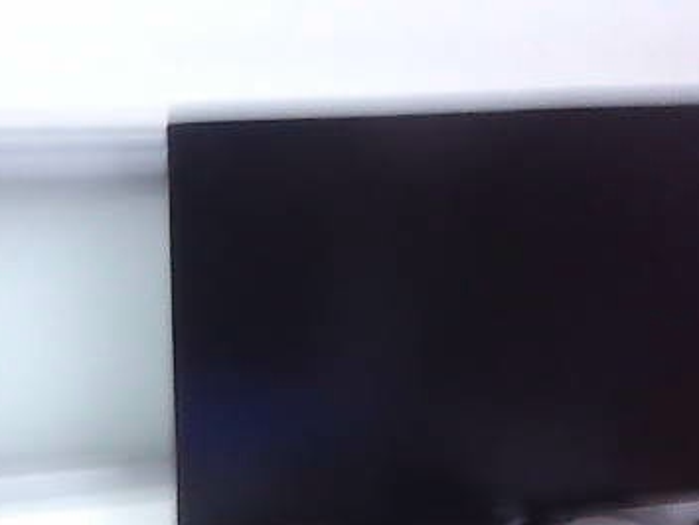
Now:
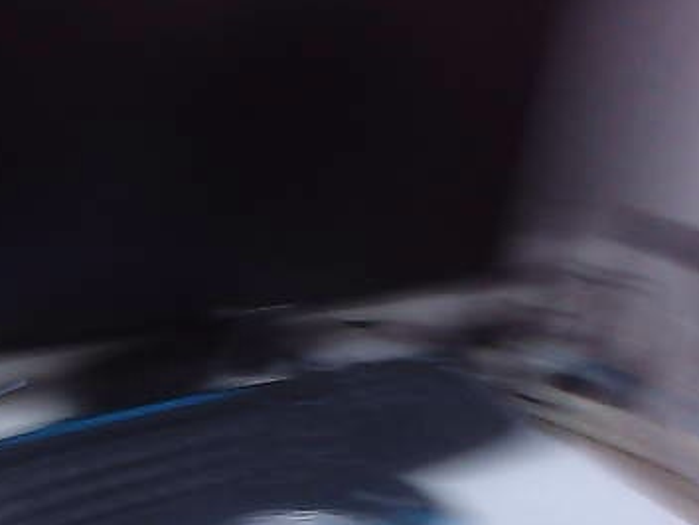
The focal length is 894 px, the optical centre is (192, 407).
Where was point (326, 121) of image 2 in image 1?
[592, 351]
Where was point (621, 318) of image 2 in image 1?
out of view
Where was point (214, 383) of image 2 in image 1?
out of view
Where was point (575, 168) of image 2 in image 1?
out of view
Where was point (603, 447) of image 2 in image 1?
out of view
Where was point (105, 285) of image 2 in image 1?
[377, 485]
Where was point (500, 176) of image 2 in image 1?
out of view
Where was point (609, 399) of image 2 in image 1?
out of view
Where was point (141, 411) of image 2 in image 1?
out of view
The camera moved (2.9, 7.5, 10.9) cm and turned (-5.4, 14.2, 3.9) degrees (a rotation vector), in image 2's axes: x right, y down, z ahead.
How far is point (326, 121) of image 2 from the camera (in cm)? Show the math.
In image 1: (592, 351)
Lens distortion: small
Without the rotation = (592, 351) rotated by (5.4, -14.2, -3.9) degrees = (344, 254)
Shift in y = 254 - 121 = 133 px
Pixels from centre = 254 - 407 = -153 px
Depth = (focal length * move down - pixels from centre * move ahead) / shift = (894 * 7.5 - (-153) * 10.9) / 133 = (6705 - (-1667.7)) / 133 = 8372.7 / 133 = 63.0 cm
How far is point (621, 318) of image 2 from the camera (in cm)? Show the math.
In image 1: out of view, so can't triangulate
Depth: about 93.4 cm
